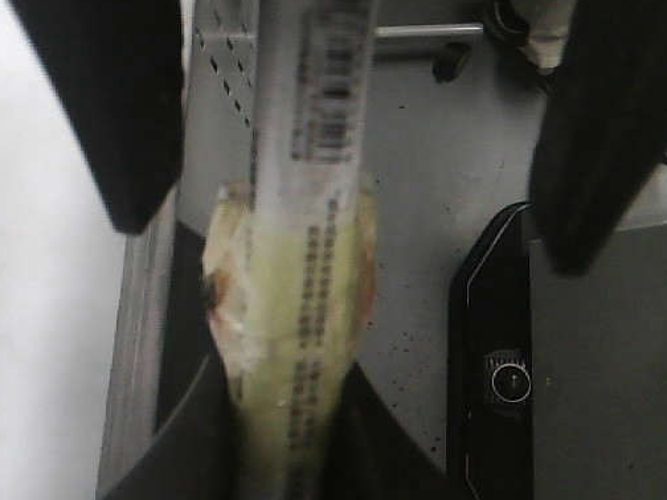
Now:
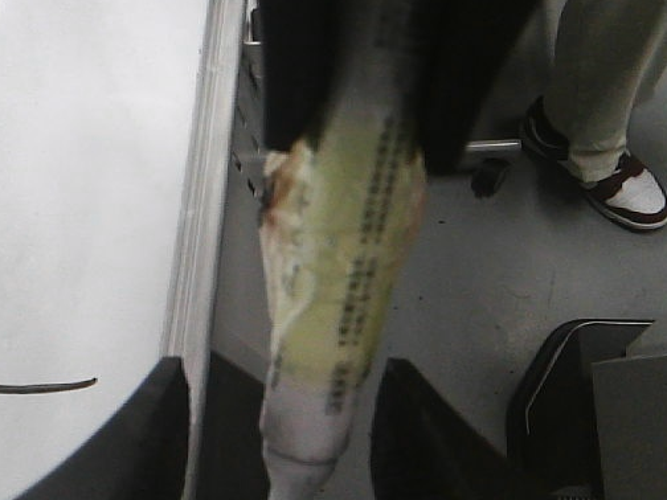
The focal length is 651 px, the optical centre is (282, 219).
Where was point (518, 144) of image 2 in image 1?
[480, 29]
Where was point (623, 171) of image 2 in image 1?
hidden
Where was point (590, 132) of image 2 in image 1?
[550, 18]
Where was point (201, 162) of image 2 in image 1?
hidden
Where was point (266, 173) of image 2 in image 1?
moved
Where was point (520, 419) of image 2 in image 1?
[462, 292]
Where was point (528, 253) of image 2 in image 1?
[482, 138]
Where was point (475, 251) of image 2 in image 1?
[431, 136]
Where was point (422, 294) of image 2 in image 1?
[379, 177]
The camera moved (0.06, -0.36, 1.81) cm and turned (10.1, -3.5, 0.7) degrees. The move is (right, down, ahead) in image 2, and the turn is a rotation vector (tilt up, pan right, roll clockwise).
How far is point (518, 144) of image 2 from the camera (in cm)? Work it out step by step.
Match in image 1: (480, 29)
Lens distortion: small
Without the rotation = (480, 29) rotated by (-10.1, 3.5, -0.7) degrees = (515, 144)
Parallax in x = 515 − 518 = -3 px, too small to triangulate
Estimated depth ≈ 111.6 cm
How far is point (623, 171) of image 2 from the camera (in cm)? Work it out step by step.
Match in image 1: hidden, so can't triangulate
Estimated depth ≈ 106.1 cm
